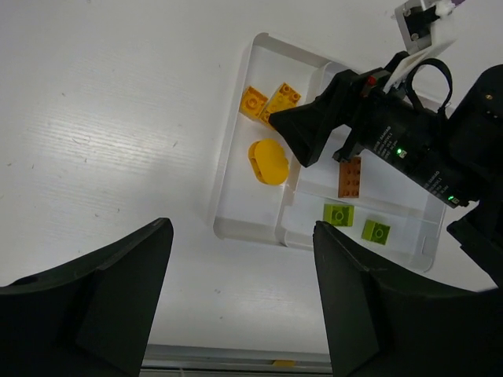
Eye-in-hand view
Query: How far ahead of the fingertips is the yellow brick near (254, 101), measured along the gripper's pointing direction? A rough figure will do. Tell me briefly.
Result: To be level with the yellow brick near (254, 101), the gripper must still advance 0.27 metres.
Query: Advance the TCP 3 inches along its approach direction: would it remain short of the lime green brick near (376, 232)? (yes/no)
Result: yes
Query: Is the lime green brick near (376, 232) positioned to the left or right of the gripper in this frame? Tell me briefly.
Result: With the gripper as reference, the lime green brick near (376, 232) sits to the right.
